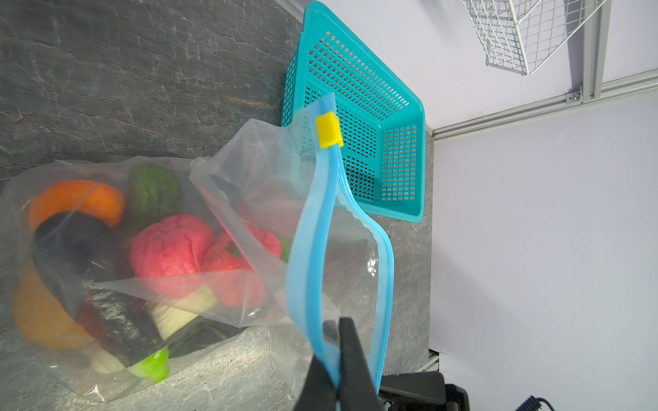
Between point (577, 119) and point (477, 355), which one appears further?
point (477, 355)

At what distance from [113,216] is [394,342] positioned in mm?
626

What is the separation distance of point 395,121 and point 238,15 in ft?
1.221

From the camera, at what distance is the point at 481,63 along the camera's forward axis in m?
0.546

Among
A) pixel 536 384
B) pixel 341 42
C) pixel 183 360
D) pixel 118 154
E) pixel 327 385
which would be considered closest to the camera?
pixel 327 385

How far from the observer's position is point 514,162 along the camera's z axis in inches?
27.49

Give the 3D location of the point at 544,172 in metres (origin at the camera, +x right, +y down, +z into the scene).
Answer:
(0.593, -0.078, 0.649)

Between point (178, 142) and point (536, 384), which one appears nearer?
point (178, 142)

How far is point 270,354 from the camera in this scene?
1.180 feet

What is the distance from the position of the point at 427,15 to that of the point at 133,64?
0.486 metres

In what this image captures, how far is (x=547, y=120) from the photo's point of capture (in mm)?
657

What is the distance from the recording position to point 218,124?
322 mm

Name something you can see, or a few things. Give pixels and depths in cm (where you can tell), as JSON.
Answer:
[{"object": "yellow slider", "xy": [329, 129]}, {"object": "zipper", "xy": [300, 249], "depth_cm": 7.4}]

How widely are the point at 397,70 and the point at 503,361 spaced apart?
808 mm

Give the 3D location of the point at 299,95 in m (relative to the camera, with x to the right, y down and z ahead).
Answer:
(-0.042, -0.126, 0.292)

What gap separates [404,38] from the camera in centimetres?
49.8

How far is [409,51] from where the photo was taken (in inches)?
20.82

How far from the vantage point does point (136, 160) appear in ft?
0.851
